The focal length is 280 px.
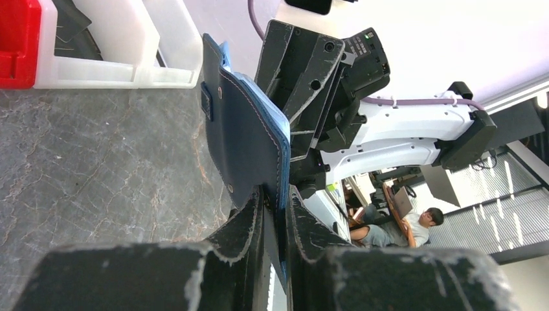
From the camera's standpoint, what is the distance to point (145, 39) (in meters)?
0.322

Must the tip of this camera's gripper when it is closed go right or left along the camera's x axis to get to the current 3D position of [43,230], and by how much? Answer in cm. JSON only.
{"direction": "left", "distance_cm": 18.8}

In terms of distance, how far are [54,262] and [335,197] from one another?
1.055 m

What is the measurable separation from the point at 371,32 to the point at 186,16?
0.941ft

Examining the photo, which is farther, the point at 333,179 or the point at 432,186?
the point at 432,186

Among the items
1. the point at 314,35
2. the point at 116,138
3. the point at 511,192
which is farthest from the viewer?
the point at 511,192

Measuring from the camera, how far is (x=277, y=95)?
0.777ft

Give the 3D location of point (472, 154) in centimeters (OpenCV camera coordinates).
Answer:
(31.5, -0.3, 45.1)

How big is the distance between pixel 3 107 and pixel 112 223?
13.3cm

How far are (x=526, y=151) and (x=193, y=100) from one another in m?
5.830

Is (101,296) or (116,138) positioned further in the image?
(116,138)

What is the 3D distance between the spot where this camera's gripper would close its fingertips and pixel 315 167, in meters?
0.314

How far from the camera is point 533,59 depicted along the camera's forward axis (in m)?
0.667

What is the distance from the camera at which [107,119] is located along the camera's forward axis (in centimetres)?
31.9

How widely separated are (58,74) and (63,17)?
0.095 metres

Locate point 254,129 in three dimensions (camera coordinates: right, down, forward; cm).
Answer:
(-1.2, -1.3, 13.1)

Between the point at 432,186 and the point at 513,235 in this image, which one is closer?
the point at 432,186

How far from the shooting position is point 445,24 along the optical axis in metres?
0.624

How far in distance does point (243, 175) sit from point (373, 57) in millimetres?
211

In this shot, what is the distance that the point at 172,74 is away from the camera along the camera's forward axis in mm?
393

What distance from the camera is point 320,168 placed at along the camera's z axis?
45.6 cm

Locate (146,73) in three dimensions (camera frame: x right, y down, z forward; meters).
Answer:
(-0.165, -0.103, 0.346)

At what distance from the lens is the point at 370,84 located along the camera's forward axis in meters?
0.320

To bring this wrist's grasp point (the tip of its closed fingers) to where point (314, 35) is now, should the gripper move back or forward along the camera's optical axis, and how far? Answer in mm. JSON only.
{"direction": "forward", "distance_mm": 73}

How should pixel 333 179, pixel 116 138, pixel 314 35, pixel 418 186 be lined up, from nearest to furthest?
pixel 314 35 → pixel 116 138 → pixel 333 179 → pixel 418 186

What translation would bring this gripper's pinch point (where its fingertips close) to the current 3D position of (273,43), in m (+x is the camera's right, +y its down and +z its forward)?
(-0.002, -0.109, 0.076)

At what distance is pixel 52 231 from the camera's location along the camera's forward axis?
0.750 ft
